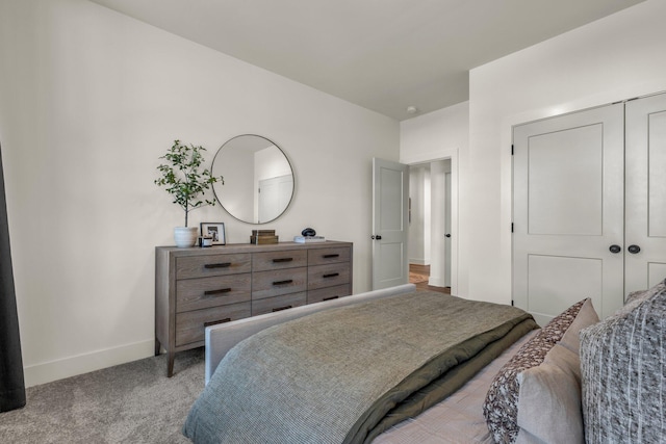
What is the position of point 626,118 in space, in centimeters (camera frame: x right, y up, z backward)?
(220, 78, -229)

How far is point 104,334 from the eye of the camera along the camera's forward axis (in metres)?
2.32

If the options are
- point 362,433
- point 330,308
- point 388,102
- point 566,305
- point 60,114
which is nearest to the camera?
point 362,433

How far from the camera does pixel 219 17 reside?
241 centimetres

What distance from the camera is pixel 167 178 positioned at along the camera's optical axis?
8.28 feet

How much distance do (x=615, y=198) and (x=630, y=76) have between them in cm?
91

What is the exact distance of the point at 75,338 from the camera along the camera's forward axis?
7.23ft

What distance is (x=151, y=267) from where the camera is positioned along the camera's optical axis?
2521mm

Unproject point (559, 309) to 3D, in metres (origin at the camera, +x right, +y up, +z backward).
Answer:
(1.94, -0.75, -2.63)

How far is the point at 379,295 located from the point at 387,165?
268 cm

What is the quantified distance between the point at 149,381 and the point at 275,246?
1308 millimetres

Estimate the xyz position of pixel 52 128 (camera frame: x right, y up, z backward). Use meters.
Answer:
(-1.95, 0.65, -2.13)

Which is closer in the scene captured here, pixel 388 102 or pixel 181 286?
pixel 181 286

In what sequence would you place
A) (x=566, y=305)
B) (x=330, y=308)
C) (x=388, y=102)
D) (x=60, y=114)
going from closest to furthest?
1. (x=330, y=308)
2. (x=60, y=114)
3. (x=566, y=305)
4. (x=388, y=102)

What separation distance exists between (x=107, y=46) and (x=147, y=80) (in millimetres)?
319

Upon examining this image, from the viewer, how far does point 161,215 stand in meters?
2.58

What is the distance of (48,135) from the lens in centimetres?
212

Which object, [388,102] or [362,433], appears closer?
[362,433]

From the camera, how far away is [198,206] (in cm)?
276

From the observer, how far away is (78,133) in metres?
2.22

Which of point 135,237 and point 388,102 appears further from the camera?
point 388,102

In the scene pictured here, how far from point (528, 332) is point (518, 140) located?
80.8 inches

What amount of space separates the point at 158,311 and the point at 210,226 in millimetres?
819
